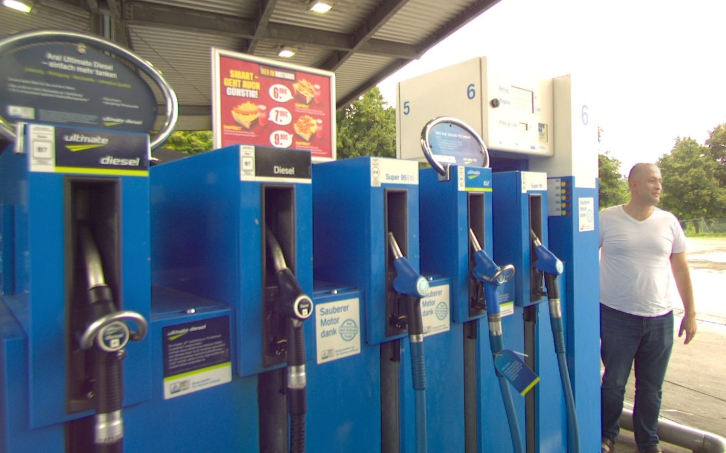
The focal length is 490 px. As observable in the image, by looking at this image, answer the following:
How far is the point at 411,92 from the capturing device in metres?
2.23

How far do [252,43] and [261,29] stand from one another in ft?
0.17

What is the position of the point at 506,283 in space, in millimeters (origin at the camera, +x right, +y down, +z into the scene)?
(3223, 1224, 10845)

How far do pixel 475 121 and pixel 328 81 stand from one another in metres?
0.55

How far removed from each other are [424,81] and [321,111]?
80cm

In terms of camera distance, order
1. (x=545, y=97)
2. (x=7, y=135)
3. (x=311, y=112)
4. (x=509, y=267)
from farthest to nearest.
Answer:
1. (x=509, y=267)
2. (x=545, y=97)
3. (x=7, y=135)
4. (x=311, y=112)

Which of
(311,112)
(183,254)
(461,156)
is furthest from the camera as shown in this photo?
(183,254)

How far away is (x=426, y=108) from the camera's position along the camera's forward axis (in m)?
2.10

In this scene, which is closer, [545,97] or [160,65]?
[160,65]

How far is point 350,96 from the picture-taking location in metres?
1.55

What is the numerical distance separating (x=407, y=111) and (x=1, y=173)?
1671 mm

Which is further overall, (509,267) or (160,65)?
(509,267)

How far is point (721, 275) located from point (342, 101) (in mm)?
14128

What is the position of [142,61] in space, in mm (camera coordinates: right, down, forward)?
(-479, -345, 1060)

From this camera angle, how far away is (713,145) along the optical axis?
4860 centimetres

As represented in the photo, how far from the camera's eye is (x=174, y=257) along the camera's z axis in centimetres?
233

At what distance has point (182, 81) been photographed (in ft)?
3.56

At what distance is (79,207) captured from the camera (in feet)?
4.74

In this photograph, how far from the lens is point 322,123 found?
1.70 m

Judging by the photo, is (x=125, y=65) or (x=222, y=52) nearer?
(x=125, y=65)

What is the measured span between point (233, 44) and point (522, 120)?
1.03 m

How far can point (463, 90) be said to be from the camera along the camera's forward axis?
2038 millimetres

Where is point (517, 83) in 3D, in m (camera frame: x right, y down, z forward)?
(0.54, -0.48, 1.68)
